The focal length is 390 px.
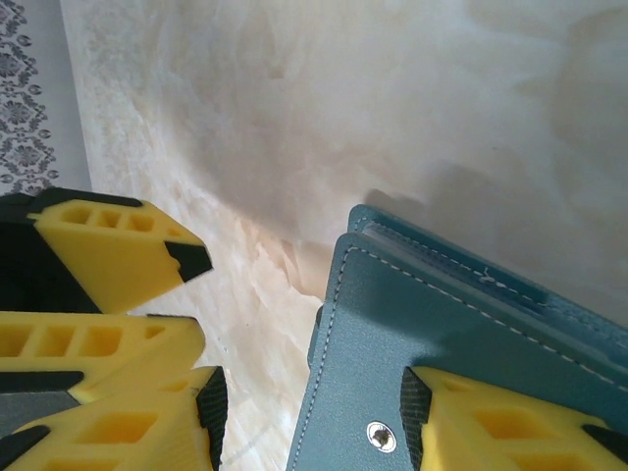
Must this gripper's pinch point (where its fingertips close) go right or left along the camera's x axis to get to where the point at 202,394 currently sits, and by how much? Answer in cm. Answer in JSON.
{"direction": "left", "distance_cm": 2.3}

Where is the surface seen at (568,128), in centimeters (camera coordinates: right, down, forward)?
(4.9, -2.2, 7.4)

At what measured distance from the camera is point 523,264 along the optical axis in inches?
3.41

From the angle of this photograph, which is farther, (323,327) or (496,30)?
(323,327)

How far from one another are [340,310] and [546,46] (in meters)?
0.073

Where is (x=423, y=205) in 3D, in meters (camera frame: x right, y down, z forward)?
(0.030, -0.009, 0.105)

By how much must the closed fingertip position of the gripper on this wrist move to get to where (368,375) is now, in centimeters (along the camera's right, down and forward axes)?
(1.3, 0.0, 0.7)

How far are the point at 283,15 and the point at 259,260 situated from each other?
0.345 feet

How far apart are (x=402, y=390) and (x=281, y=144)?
0.331 ft

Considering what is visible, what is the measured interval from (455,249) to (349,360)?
0.131 ft

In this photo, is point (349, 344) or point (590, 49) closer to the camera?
point (590, 49)

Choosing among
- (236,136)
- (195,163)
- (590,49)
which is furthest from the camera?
(195,163)

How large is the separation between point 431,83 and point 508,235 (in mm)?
41

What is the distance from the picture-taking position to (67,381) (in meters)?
0.100

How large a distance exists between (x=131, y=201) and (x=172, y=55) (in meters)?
0.107

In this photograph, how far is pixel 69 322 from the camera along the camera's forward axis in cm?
11.3

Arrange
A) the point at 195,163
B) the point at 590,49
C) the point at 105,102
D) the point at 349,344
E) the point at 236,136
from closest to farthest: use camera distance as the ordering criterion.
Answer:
the point at 590,49, the point at 349,344, the point at 236,136, the point at 195,163, the point at 105,102

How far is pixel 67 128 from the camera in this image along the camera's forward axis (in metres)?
0.551

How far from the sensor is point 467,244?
0.097m

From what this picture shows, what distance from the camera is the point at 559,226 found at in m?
0.079

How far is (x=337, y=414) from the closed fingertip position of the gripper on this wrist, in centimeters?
2.5

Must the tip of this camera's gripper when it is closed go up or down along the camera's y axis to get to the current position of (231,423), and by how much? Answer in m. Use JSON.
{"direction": "down", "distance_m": 0.097}

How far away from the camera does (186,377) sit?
0.083 metres

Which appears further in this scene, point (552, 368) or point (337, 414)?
point (337, 414)

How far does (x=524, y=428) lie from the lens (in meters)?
0.068

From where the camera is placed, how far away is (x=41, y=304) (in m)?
0.164

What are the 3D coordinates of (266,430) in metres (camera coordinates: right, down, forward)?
(-0.028, 0.113, 0.227)
